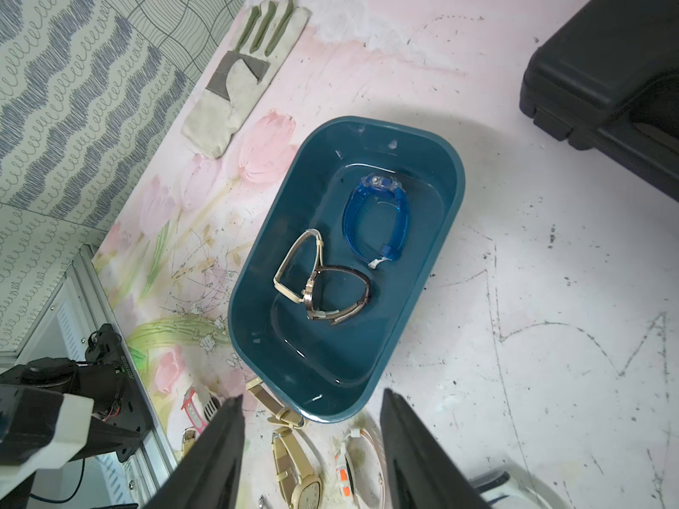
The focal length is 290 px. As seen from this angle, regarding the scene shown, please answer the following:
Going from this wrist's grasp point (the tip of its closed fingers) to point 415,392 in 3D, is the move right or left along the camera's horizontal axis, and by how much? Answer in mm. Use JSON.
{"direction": "right", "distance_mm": 77}

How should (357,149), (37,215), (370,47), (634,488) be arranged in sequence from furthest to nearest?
(37,215), (370,47), (357,149), (634,488)

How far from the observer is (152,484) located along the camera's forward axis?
1.172ft

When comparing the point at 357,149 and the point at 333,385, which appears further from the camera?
the point at 357,149

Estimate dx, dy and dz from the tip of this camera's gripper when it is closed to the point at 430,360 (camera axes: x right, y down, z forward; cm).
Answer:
(9.0, 4.0, 17.4)

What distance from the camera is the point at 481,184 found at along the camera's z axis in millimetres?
284

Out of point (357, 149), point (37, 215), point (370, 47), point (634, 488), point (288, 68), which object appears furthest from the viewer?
point (37, 215)

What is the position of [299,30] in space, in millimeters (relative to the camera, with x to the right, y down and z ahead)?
(-61, -313, 417)

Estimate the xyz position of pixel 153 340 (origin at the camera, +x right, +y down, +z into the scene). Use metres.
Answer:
(-0.285, 0.123, 0.411)

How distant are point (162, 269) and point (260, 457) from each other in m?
0.300

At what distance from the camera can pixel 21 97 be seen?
1.229 feet

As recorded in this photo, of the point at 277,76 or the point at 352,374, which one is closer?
the point at 352,374

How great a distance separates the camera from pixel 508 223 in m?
0.269

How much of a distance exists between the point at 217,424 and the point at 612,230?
0.298m

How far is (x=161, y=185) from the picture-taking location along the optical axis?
0.481 metres

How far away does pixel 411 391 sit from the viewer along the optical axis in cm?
27.0

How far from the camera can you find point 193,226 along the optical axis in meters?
0.428

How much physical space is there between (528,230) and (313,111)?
279 millimetres

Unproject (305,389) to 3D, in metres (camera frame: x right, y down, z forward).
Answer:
(-0.033, 0.117, 0.267)

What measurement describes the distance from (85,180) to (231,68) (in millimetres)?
345

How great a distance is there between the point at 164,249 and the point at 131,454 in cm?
27.8

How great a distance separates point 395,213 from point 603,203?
16.0cm

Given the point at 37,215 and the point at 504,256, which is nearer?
the point at 504,256

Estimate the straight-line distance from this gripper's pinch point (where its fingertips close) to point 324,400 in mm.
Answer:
181

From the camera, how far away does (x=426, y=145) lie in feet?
0.825

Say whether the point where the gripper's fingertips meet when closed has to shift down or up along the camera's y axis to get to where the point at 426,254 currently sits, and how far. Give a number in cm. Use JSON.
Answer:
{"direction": "up", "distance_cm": 4.9}

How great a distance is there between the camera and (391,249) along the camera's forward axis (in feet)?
0.917
